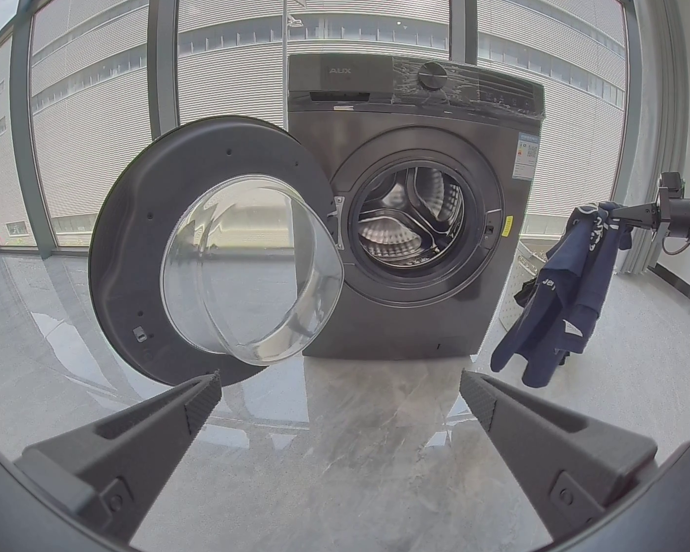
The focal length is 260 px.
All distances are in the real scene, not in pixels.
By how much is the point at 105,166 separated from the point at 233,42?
1067 millimetres

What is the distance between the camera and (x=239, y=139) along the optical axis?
0.966 ft

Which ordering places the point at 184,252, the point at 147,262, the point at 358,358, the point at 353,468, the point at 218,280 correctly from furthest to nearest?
the point at 358,358
the point at 353,468
the point at 218,280
the point at 184,252
the point at 147,262

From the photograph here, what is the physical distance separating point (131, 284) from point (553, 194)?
2.009 meters

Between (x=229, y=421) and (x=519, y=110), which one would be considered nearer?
(x=519, y=110)

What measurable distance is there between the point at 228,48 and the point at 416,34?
0.946 m

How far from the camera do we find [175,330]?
310 millimetres

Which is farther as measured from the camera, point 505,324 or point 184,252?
point 505,324

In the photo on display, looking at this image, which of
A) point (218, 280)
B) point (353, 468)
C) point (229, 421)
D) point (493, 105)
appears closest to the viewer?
point (218, 280)

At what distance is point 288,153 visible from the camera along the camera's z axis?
0.371 meters

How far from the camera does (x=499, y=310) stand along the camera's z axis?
40.77 inches

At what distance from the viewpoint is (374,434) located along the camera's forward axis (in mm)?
613

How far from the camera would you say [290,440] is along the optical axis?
1.933ft

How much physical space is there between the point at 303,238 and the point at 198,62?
1.298 m

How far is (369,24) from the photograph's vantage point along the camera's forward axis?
0.868 metres

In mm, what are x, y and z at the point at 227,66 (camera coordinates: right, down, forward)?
(-586, -1031, 937)

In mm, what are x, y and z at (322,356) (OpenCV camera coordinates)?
(-71, 263, 812)

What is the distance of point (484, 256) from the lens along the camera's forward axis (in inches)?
24.67

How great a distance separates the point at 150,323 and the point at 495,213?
72.1 centimetres

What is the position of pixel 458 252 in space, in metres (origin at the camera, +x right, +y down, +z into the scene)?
(0.295, -0.057, 0.632)

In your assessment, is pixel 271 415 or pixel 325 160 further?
pixel 271 415

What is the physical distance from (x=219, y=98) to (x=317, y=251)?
118.0 cm

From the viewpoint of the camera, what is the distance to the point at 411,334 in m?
0.754
